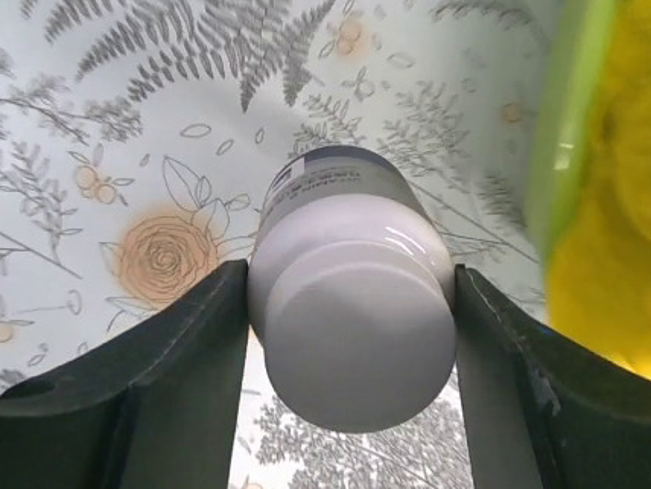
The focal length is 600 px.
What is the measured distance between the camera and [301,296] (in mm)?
116

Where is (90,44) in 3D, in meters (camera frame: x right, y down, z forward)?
(-0.094, -0.080, 0.238)

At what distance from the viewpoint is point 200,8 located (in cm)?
23.7

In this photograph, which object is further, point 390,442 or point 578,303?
point 390,442

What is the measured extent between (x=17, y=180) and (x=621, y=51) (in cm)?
23.3

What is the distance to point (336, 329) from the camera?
11.9cm

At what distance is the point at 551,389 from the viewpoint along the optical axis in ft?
0.245

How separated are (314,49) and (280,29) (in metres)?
0.016

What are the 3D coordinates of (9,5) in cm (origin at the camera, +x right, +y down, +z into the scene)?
(-12.3, -9.3, 23.3)

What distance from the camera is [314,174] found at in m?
0.154

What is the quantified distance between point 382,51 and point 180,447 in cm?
19.5

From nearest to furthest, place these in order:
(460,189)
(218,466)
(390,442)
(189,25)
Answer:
(218,466), (189,25), (460,189), (390,442)

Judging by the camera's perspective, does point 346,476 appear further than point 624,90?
Yes

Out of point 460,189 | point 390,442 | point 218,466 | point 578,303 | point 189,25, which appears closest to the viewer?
point 218,466

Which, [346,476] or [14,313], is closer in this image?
[14,313]

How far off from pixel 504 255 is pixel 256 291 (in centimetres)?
16.8

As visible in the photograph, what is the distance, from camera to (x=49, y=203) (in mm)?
252

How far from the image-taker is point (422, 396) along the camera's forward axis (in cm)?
12.7

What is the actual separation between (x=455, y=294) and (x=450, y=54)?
0.145 m

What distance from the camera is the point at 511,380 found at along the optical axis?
3.58 inches

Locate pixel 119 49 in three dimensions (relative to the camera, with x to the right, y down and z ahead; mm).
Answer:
(-83, -78, 239)

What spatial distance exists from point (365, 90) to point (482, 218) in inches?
3.05

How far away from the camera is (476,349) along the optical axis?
4.57 inches
